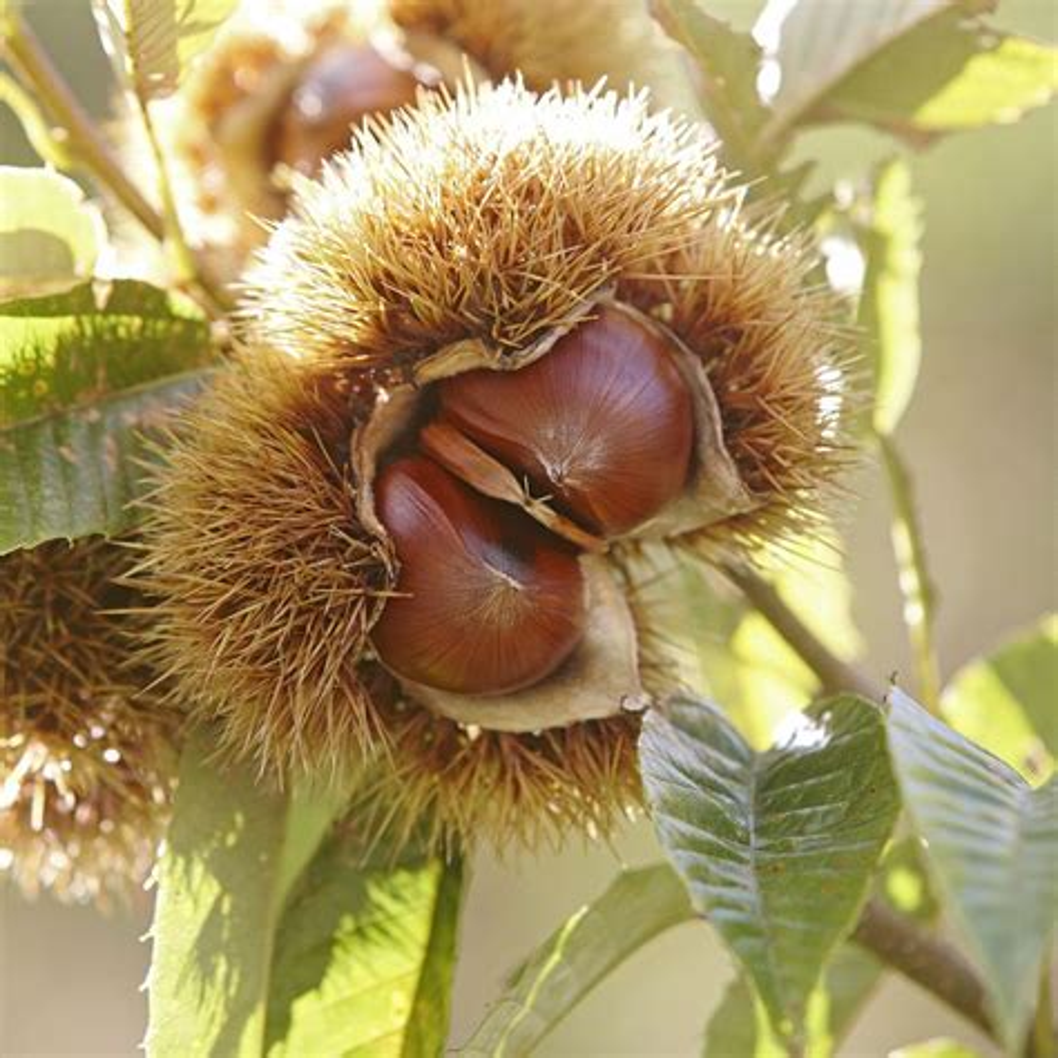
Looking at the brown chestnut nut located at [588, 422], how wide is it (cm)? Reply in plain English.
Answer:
To grasp the brown chestnut nut located at [588, 422], the gripper must open about 3.1 cm.
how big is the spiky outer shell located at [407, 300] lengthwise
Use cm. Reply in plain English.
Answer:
The real-world length of the spiky outer shell located at [407, 300] comes to approximately 9.2 cm.
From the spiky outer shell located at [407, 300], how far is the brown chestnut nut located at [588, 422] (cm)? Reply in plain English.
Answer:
The spiky outer shell located at [407, 300] and the brown chestnut nut located at [588, 422] sit about 2.6 cm from each other.
